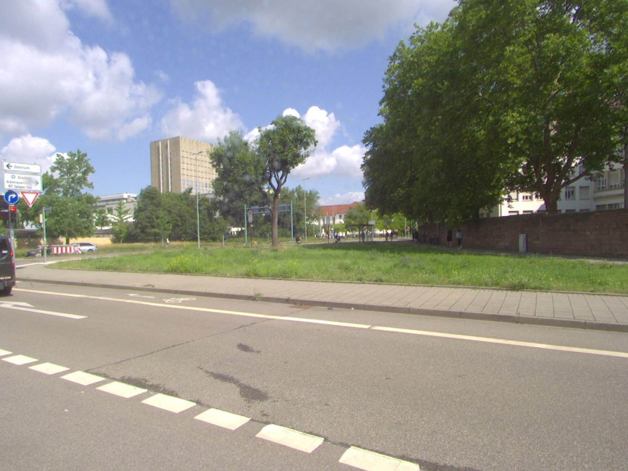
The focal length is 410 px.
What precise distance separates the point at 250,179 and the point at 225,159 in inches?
103

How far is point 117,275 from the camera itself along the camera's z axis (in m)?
16.0

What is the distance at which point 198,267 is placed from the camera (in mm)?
15938

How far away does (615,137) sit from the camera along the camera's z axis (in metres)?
23.2

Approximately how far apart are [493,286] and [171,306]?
8131 mm

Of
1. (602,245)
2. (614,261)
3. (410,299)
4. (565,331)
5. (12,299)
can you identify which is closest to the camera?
(565,331)

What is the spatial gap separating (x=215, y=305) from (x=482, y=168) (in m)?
24.5

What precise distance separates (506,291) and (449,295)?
1473mm

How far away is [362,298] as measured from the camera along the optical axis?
32.8ft

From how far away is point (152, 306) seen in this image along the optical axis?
9629mm

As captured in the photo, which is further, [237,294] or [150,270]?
[150,270]

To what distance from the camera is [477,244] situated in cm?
3441

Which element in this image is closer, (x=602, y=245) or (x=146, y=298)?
(x=146, y=298)

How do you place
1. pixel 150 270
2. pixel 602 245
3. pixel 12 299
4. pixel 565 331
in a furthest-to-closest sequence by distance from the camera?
pixel 602 245
pixel 150 270
pixel 12 299
pixel 565 331

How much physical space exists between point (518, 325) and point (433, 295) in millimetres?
2583

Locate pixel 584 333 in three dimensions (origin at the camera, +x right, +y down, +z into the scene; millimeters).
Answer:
(4452, 1564, 7110)

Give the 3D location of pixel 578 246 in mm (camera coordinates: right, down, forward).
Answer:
(13997, 586, 22896)

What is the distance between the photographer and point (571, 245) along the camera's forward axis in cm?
2339

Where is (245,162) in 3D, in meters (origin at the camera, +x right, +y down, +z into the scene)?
(-5.38, -5.50, 31.51)

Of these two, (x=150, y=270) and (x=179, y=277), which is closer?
(x=179, y=277)

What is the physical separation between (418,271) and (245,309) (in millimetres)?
7372

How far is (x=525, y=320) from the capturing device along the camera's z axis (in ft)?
25.6

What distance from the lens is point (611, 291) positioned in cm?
999
